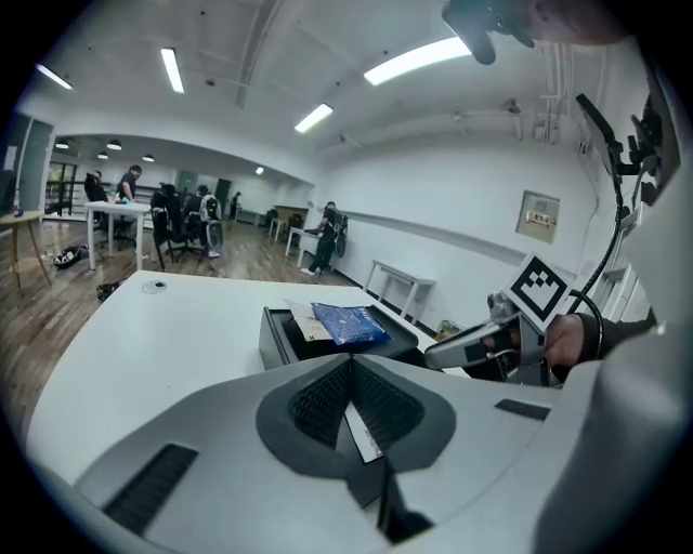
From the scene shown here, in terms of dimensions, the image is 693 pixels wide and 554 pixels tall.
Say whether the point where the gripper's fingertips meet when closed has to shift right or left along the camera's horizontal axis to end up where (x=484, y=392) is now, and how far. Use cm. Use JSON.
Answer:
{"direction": "right", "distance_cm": 5.1}

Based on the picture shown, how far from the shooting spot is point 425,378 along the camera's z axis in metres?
0.071

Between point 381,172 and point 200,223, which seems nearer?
point 200,223

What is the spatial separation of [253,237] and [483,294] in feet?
17.965

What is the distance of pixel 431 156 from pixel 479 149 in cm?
74.6

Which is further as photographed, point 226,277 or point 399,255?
point 399,255

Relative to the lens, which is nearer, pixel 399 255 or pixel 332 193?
pixel 399 255

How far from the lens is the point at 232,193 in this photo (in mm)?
4058

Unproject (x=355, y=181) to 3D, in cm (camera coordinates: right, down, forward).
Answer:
(15.0, -210.0, 336.3)

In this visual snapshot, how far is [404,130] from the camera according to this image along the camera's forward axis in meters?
2.261

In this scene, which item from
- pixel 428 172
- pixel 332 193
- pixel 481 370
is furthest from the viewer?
pixel 332 193

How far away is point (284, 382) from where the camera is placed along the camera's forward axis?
0.222 feet

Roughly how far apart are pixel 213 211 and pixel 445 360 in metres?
3.039

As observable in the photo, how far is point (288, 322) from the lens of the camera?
229 millimetres

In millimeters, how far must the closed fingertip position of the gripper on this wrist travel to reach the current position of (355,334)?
111

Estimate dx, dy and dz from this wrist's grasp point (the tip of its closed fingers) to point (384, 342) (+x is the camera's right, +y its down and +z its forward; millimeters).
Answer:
(52, 58, 148)

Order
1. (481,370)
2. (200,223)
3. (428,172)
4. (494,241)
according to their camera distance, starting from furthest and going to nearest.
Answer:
1. (428,172)
2. (200,223)
3. (494,241)
4. (481,370)

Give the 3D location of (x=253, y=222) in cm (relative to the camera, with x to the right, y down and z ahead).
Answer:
(-317.0, -176.9, 489.6)

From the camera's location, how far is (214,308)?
0.288 m

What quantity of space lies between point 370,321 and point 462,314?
2.189 meters

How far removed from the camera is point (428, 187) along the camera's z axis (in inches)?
86.65

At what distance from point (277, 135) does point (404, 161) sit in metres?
3.128

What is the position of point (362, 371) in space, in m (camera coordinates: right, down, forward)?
(0.008, 0.059, 0.092)

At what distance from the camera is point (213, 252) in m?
2.269

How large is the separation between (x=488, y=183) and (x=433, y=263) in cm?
133.3

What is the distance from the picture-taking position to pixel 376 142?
287.4 cm

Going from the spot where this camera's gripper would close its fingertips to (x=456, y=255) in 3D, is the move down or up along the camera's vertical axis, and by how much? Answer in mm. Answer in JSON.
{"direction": "up", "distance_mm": 313}
